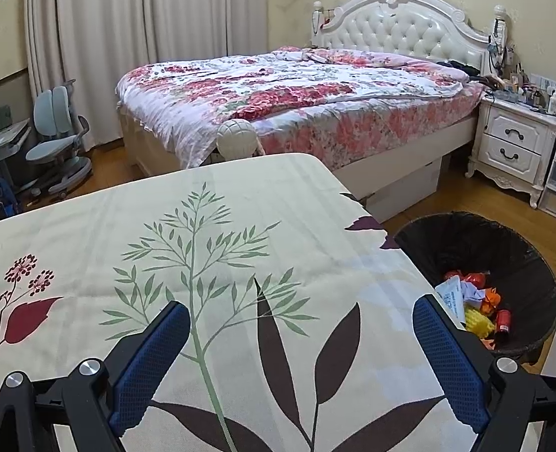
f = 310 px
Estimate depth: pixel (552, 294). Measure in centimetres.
Roughly 29.1 centimeters.
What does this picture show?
It shows a gripper's view over a leaf-patterned surface in a bedroom, with a black container of colourful items to the right and a floral-covered bed behind.
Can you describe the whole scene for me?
A pale surface printed with green fern-like sprigs and dark maroon leaves fills the foreground, with the dark jaws of a gripper reaching in from the bottom corners. To the right is a round black container with colourful wrappers and other small items inside. Behind it is a bedroom with a floral-covered bed, a white tufted headboard, a white nightstand, curtains and a grey-blue desk chair.
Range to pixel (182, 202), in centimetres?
Roughly 39.3 centimeters.
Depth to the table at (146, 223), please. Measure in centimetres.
Roughly 35.7 centimeters.
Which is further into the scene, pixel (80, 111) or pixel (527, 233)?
Pixel (80, 111).
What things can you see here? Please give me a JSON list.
["bed", "floral bedding", "white tufted headboard", "white nightstand", "curtains", "grey-blue chair", "leaf-patterned surface", "round black container", "colourful wrappers", "gripper jaws"]
